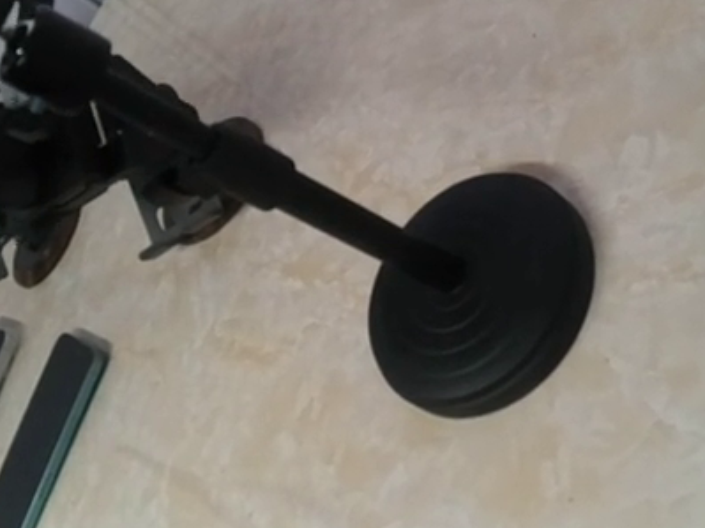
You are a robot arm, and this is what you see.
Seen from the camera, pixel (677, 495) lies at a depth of 0.296 m.
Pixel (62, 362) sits 0.619 m from the camera.
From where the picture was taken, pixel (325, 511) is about 0.406 m away.
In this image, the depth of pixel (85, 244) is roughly 0.698 m.
